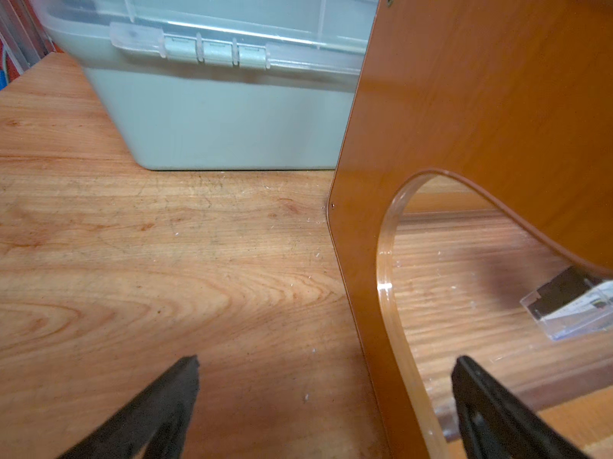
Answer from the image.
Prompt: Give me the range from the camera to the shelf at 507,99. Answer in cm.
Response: Around 6.8 cm

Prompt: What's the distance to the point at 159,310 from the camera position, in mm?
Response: Around 169 mm

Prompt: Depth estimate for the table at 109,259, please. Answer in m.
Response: Around 0.185 m

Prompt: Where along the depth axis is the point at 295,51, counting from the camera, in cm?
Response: Around 16.7 cm

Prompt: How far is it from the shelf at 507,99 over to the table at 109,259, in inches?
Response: Around 9.0 in

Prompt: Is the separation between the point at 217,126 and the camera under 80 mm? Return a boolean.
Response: False

